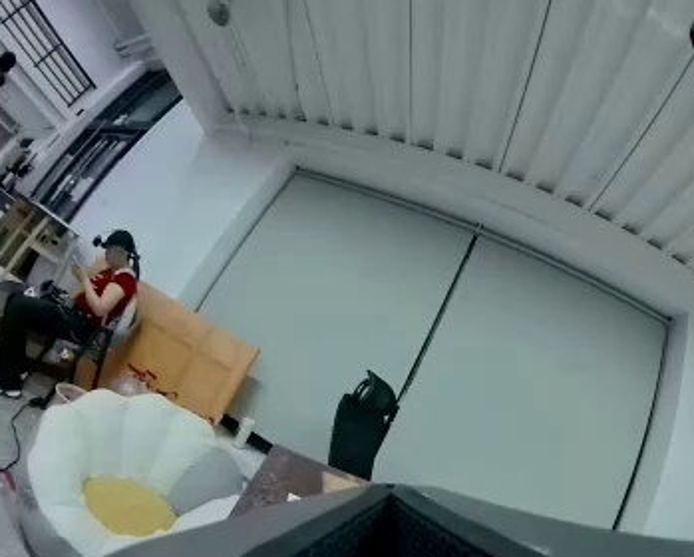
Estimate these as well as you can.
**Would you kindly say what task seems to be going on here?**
No clear robot task can be seen, though a seated person seems to be busy with something in their hands.

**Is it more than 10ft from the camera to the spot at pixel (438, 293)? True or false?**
False

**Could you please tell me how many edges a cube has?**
12 edges

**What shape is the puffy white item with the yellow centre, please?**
Like a flower

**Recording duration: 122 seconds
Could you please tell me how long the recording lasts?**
122 seconds

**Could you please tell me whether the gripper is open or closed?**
It isn't possible to tell, as the gripper's fingers can't be clearly made out in this view.

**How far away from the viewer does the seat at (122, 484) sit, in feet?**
2.7ft

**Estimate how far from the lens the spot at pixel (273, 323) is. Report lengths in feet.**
6.6ft

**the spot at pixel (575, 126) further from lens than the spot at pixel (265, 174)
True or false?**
False

